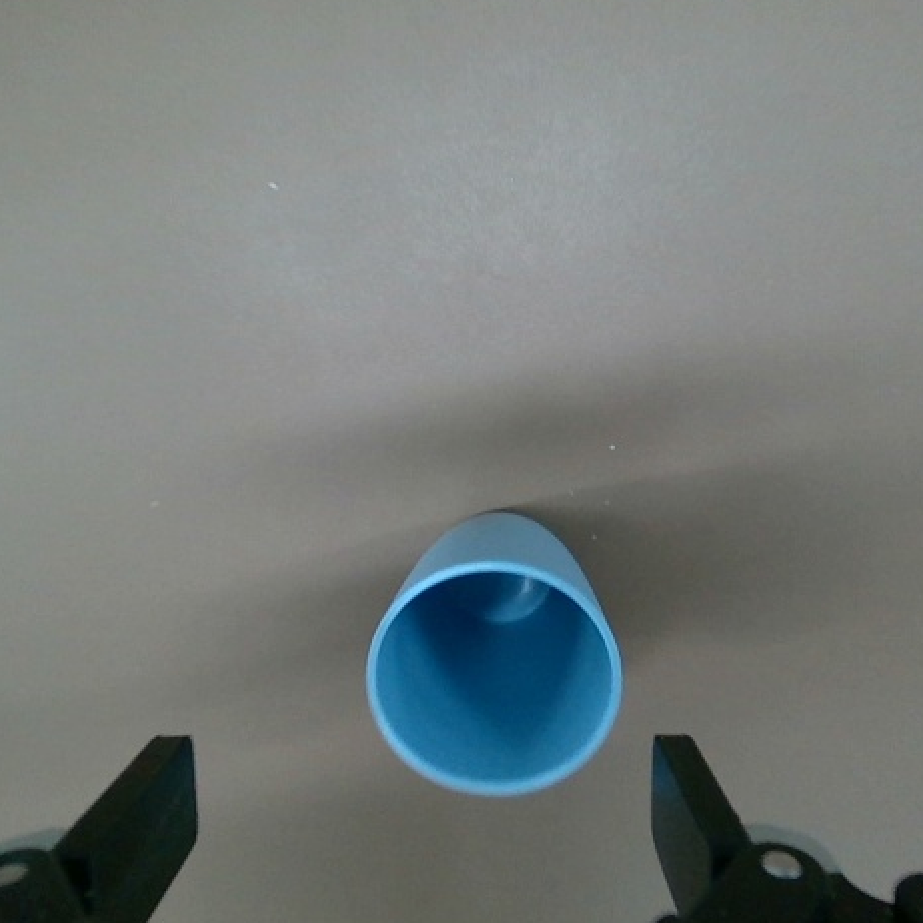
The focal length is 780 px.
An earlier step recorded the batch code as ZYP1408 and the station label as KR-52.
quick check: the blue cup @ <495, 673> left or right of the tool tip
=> Right, as far as I can tell.
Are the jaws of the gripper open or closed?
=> The jaws of the gripper are open.
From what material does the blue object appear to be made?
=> Plastic
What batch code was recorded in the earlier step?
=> ZYP1408
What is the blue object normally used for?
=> Holding drinks
